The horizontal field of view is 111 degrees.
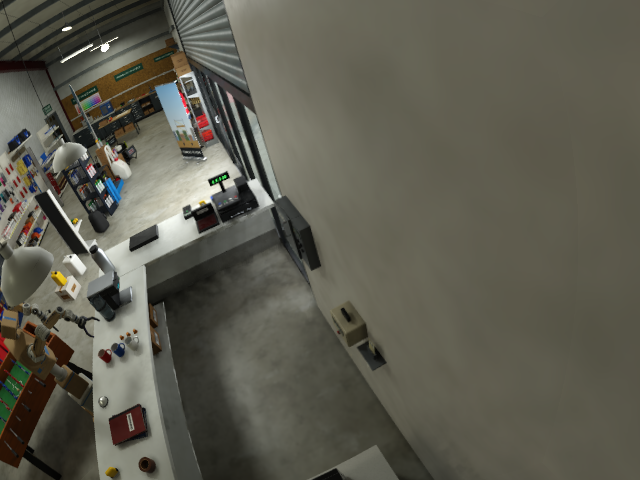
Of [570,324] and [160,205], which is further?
[160,205]

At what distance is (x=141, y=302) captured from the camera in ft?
8.266

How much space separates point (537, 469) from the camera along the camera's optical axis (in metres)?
0.621

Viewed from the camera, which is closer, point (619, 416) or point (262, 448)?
point (619, 416)

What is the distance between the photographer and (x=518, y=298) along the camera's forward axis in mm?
541

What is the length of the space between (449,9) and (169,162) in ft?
25.734

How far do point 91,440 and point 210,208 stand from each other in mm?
2871

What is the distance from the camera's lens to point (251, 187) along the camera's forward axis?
352.3cm

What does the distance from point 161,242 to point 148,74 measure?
39.020ft

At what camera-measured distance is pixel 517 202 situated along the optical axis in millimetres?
459

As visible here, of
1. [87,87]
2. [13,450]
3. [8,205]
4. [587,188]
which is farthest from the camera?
[87,87]

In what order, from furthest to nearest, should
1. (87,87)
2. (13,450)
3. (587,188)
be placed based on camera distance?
(87,87) → (13,450) → (587,188)

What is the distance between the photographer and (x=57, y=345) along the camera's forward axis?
243.3cm

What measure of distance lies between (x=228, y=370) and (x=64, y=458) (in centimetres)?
230.6

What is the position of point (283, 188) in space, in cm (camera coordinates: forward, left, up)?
(223.9, 25.1, 35.5)

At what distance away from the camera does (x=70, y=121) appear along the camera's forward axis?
34.222 ft

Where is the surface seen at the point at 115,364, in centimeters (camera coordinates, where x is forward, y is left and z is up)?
(206.8, 157.3, -95.8)

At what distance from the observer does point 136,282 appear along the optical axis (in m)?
2.725

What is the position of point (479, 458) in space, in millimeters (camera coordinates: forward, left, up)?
(984, -625, -856)

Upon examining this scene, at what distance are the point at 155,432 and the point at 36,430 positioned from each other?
2832 mm

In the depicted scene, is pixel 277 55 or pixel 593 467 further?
pixel 277 55

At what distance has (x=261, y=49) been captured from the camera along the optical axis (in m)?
1.294

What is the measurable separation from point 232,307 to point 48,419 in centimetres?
288.3
